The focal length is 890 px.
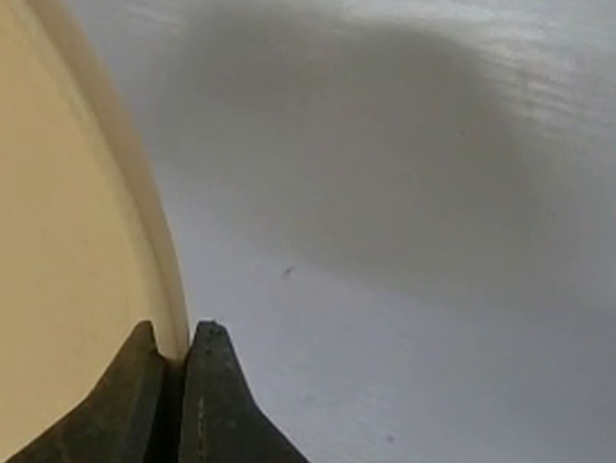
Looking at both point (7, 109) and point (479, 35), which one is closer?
point (7, 109)

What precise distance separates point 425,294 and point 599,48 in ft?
0.34

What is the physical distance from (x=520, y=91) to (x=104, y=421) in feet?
0.80

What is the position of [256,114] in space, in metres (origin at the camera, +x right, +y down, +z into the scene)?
(-0.021, -0.046, 0.346)

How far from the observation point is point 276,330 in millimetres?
350

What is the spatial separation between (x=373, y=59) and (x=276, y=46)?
0.04 m

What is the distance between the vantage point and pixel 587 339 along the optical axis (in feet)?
1.01

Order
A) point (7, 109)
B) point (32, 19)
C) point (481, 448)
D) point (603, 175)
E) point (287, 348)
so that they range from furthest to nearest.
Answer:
point (287, 348)
point (481, 448)
point (603, 175)
point (7, 109)
point (32, 19)

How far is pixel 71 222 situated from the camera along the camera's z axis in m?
0.15

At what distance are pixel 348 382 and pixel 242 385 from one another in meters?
0.23

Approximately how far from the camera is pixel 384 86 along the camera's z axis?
327mm

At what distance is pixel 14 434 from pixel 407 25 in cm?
20.9

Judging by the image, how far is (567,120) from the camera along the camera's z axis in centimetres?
30.6

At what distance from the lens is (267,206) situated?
1.141 feet

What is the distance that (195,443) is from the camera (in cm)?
9.1

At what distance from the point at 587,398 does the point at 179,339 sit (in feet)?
0.71

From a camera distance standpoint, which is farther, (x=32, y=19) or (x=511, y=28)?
(x=511, y=28)

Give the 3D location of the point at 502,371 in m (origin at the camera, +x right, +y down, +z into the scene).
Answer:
(0.068, 0.049, 0.321)

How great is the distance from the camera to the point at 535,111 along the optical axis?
0.31m

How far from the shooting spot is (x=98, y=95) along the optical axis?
127 mm

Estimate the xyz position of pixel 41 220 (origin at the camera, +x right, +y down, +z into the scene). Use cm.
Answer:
(-4.7, -0.2, 15.2)

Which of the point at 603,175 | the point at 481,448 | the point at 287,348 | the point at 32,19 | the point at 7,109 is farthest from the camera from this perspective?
the point at 287,348
